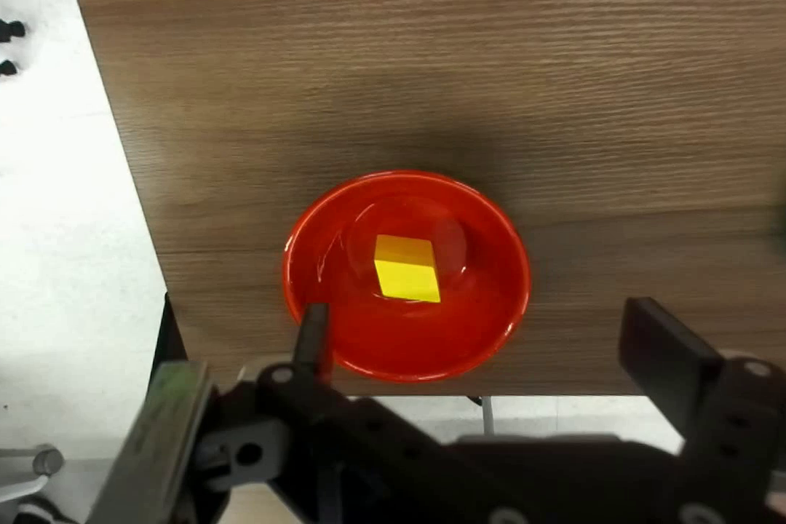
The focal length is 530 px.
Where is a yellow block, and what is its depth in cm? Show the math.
Position in the image: (403, 255)
Opposite edges: (374, 264), (435, 271)
Apparent size = sqrt((435 - 374)**2 + (271 - 264)**2) = 61 px
Physical size ~ 3.9 cm
Depth = focal length * physical size / apparent size = 530 * 3.9 / 61 = 33.9 cm
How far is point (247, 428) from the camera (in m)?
0.111
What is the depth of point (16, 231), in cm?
125.5
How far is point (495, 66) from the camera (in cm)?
32.6
